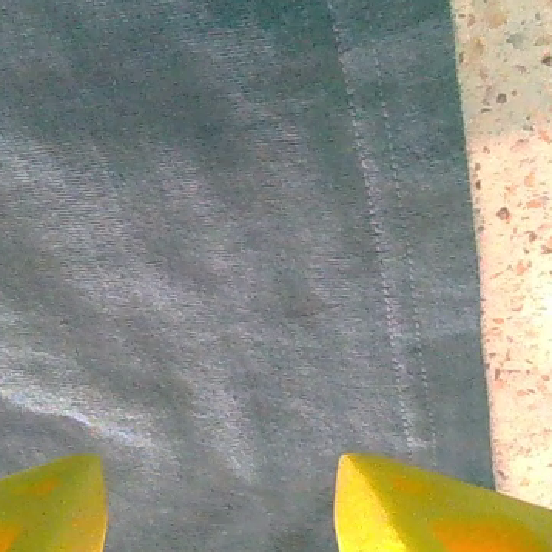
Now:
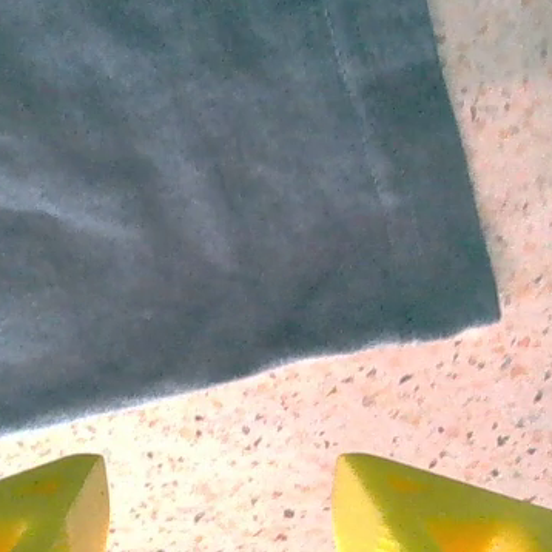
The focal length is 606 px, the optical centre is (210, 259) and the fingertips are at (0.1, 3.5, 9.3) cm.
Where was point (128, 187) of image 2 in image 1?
[163, 407]
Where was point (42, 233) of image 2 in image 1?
[66, 437]
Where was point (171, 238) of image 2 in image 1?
[198, 451]
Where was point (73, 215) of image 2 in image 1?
[102, 424]
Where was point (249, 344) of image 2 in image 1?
[264, 549]
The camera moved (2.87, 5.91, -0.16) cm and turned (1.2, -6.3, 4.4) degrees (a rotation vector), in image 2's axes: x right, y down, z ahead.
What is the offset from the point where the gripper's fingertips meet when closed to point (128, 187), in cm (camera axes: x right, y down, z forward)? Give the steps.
In image 1: (163, 407)
Lens distortion: small
Without the rotation = (163, 407) rotated by (-1.2, 6.3, -4.4) degrees = (242, 421)
Parallax in y = 421 − 187 = 234 px
Pixels from centre = 421 − 259 = 162 px
Depth = (focal length × move down − pixels from centre × move ahead) / parallax = (606 × 5.91 − 162 × (-0.16)) / 234 = (3581.46 − (-25.92)) / 234 = 3607.38 / 234 = 15.4 cm
Right of the camera = (x − centre x) × depth / focal length = (128 − 210) × 15.4 / 606 = -2.1 cm
Down from the camera = (y − centre y) × depth / focal length = (187 − 259) × 15.4 / 606 = -1.8 cm
Offset = (right, down, depth) − fingertips = (-2.1, -1.8, 15.4) − (0.1, 3.5, 9.3) = (-2.2, -5.3, 6.1) cm
Is that point where the fingertips would close? no
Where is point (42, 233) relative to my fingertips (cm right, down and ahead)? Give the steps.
In image 1: (66, 437)
Lens distortion: small
Without the rotation = (66, 437) rotated by (-1.2, 6.3, -4.4) degrees = (148, 455)
Parallax in y = 455 − 233 = 222 px
Pixels from centre = 455 − 259 = 196 px
Depth = (focal length × move down − pixels from centre × move ahead) / parallax = (606 × 5.91 − 196 × (-0.16)) / 222 = (3581.46 − (-31.36)) / 222 = 3612.82 / 222 = 16.3 cm
Right of the camera = (x − centre x) × depth / focal length = (42 − 210) × 16.3 / 606 = -4.5 cm
Down from the camera = (y − centre y) × depth / focal length = (233 − 259) × 16.3 / 606 = -0.7 cm
Offset = (right, down, depth) − fingertips = (-4.5, -0.7, 16.3) − (0.1, 3.5, 9.3) = (-4.6, -4.2, 7.0) cm
Is that point where the fingertips would close? no
